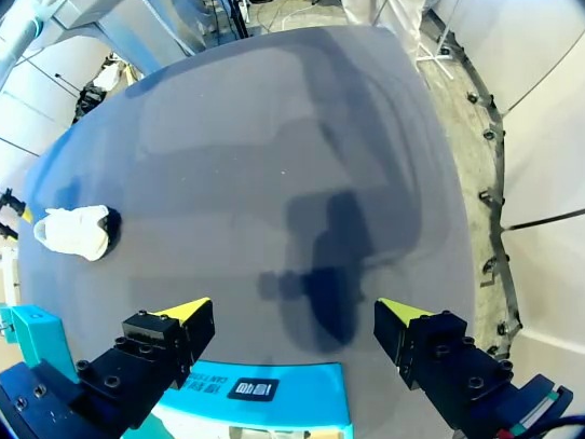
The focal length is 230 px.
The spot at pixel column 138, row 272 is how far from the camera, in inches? 13.3in
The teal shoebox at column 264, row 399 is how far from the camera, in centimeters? 19.9cm
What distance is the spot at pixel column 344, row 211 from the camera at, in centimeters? 31.4cm
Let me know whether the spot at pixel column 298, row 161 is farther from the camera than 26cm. yes
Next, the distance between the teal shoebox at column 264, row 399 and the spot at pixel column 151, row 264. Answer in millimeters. 283mm
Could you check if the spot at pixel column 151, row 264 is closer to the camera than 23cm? no
